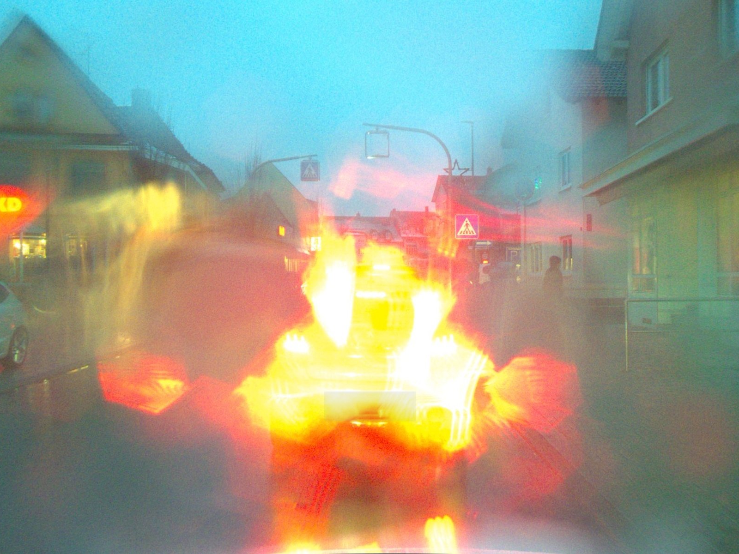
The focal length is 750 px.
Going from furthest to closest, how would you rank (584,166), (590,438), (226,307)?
(226,307)
(584,166)
(590,438)

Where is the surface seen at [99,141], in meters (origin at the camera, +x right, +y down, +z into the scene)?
(-12.92, -6.20, 36.02)

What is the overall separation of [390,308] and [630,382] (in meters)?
4.78

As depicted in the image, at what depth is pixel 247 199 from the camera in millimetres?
30591

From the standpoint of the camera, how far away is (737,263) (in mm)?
13005

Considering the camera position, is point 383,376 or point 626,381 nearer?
point 383,376

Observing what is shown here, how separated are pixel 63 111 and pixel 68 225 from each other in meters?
5.23

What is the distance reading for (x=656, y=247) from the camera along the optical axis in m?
15.7

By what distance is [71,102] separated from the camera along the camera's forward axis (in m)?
36.1

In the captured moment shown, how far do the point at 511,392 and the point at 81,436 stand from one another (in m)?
5.00

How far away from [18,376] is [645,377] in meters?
9.46

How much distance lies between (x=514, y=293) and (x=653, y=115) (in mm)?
18622

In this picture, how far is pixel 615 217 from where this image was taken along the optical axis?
906 inches

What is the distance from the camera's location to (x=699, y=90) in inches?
560

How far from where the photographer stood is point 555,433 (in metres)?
6.86

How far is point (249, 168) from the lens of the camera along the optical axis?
115ft

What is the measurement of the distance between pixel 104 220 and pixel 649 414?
33.0 meters

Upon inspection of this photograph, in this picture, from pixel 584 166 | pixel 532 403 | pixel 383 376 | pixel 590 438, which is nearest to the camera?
pixel 383 376

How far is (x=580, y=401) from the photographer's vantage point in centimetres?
845

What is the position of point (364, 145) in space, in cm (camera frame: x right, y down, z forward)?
(-4, -100, 595)

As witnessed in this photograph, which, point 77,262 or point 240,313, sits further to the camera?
point 77,262

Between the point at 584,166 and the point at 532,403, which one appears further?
the point at 584,166

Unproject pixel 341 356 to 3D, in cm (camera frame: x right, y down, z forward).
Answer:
(-23, 60, 595)
